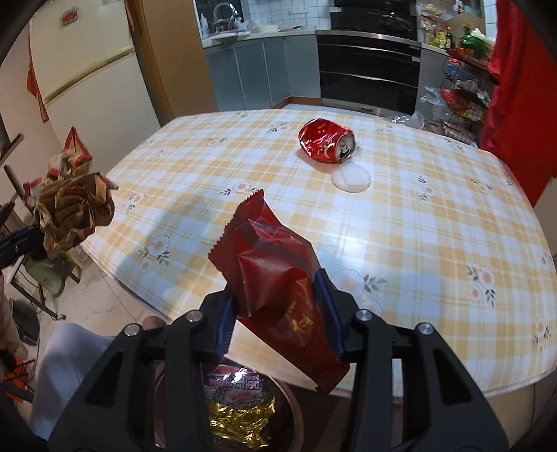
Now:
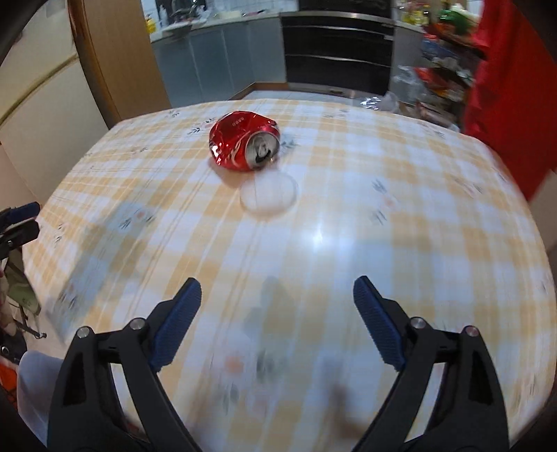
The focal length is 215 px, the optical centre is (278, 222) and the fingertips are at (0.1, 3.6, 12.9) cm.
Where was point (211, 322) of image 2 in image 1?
[326, 256]
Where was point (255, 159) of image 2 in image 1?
[339, 154]
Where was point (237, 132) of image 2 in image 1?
[321, 134]
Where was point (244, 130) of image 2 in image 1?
[325, 133]
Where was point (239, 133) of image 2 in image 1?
[322, 135]
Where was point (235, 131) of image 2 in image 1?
[318, 133]
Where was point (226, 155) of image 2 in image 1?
[317, 149]
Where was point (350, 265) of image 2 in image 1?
[411, 224]
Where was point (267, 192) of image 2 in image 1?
[352, 176]
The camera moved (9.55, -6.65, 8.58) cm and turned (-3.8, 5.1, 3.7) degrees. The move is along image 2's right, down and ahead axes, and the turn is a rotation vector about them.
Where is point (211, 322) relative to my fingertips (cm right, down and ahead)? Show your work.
Match in image 1: (326, 256)
Lens distortion: too large to triangulate
Estimated depth ~ 16.7 cm
Right of the camera ~ -5.9 cm
Down from the camera ~ 8.7 cm
Offset = (right, down, depth) - fingertips = (-5.9, 8.7, 16.7) - (0.1, 3.6, 12.9) = (-6.0, 5.1, 3.8) cm
Between the fingers? no
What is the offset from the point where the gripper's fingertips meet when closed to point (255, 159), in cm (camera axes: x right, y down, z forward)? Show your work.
Match in image 1: (339, 154)
Lens distortion: too large to triangulate
Estimated depth ~ 26.1 cm
Right of the camera ~ -3.0 cm
Down from the camera ~ -8.0 cm
Offset = (right, down, depth) - fingertips = (-3.0, -8.0, 26.1) - (0.1, 3.6, 12.9) = (-3.1, -11.6, 13.2) cm
Between the fingers? no
